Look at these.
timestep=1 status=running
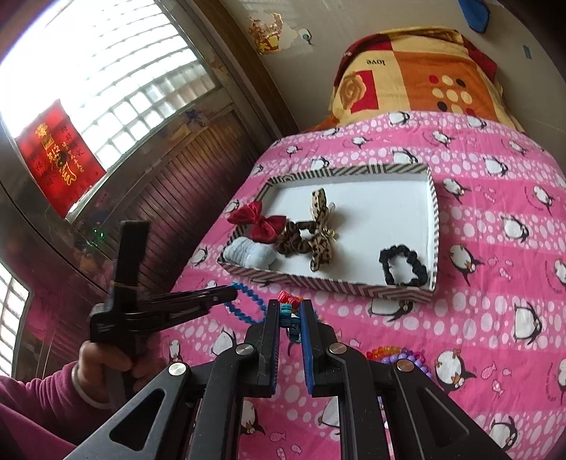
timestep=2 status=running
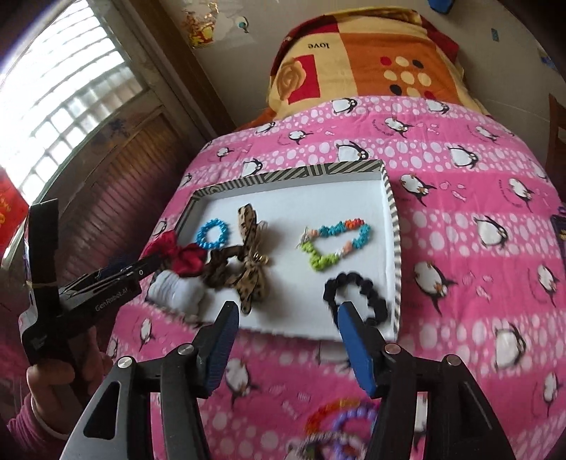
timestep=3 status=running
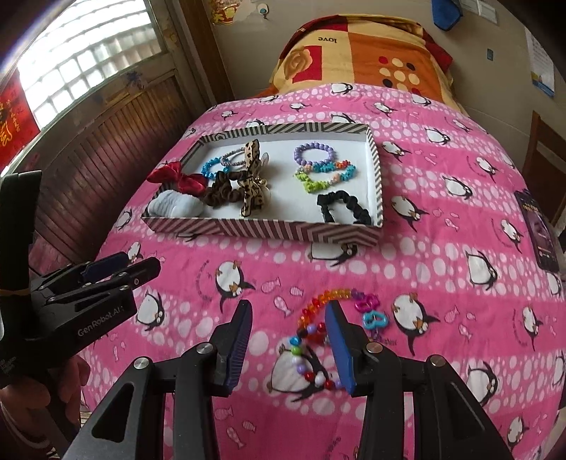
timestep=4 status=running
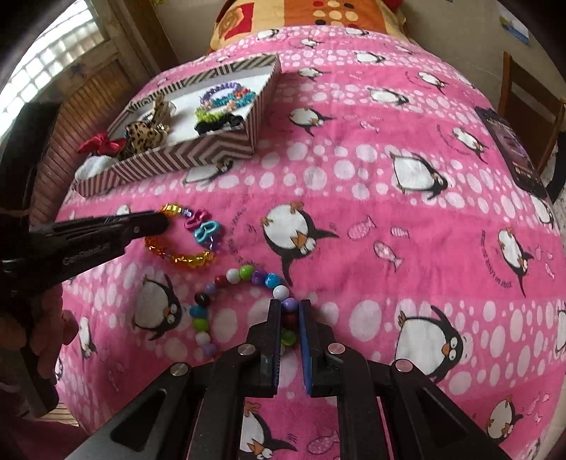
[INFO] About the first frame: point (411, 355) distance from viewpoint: 18 centimeters
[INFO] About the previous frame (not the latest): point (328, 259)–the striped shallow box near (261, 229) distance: 8 centimeters
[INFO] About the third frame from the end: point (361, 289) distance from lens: 20 centimeters
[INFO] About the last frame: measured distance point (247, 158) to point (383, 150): 12 centimeters
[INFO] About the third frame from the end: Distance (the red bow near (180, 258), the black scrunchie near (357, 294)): 24 centimeters
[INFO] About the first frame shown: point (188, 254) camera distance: 61 centimeters
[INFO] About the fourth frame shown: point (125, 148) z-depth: 23 centimeters
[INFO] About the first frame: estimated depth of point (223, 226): 48 centimeters
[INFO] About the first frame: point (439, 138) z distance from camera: 32 centimeters
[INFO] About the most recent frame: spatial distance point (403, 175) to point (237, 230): 14 centimeters
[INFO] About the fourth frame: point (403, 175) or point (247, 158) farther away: point (247, 158)
